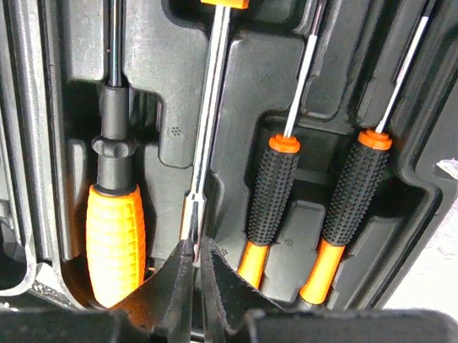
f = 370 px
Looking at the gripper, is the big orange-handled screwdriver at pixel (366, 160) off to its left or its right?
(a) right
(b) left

a

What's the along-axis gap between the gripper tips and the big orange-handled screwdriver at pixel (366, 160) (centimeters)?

0.9 cm

